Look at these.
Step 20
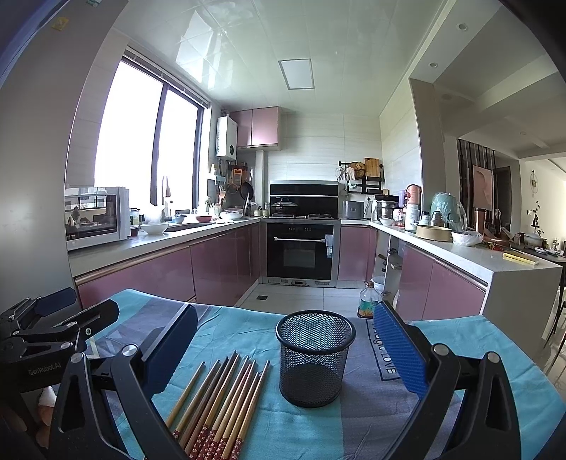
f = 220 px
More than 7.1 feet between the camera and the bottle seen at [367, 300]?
No.
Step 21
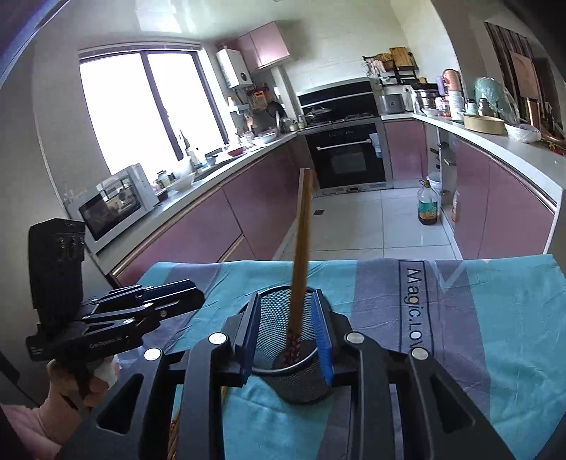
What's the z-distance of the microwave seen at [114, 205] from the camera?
~2.3 feet.
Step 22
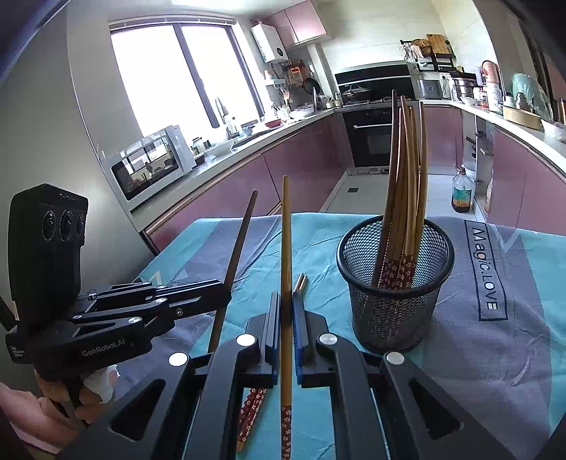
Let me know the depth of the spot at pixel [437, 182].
~5.4 feet.
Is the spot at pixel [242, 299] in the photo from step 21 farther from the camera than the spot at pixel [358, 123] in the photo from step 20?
No.
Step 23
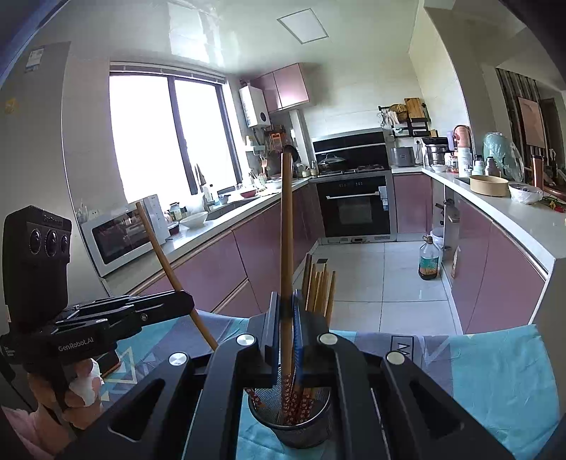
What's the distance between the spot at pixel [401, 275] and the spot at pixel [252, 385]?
~6.1 feet.
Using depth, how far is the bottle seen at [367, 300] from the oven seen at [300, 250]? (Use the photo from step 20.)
~3.3 feet.
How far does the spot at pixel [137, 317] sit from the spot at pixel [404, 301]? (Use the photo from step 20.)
~4.4 feet.
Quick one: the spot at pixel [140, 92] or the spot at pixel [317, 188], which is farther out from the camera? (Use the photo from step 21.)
The spot at pixel [317, 188].
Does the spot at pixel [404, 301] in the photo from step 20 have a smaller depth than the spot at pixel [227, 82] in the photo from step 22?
Yes.
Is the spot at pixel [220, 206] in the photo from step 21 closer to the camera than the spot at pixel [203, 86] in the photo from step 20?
Yes.
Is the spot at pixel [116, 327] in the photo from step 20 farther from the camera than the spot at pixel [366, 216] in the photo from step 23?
No.
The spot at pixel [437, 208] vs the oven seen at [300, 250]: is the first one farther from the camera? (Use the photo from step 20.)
No.
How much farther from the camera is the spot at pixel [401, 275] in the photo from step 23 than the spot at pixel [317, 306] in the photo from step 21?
5.0 feet.
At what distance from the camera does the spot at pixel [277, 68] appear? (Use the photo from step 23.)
~6.7 feet.
